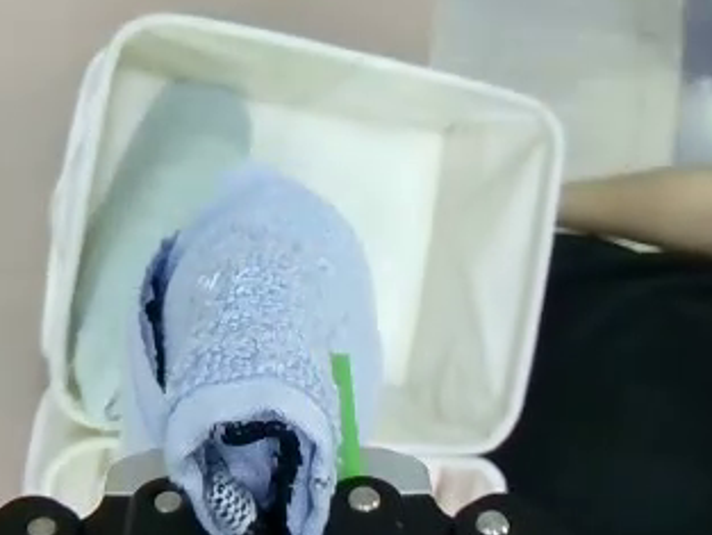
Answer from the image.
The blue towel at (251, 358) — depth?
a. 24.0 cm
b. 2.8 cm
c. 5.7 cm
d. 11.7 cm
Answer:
d
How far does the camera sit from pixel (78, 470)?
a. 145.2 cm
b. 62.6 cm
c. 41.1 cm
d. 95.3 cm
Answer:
c
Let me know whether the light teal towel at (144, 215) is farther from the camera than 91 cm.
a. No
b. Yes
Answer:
a
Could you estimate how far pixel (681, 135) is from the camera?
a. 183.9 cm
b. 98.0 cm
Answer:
a
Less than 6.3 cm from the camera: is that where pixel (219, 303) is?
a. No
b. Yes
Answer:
a
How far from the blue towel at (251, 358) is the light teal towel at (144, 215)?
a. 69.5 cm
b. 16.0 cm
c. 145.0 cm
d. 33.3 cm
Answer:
d
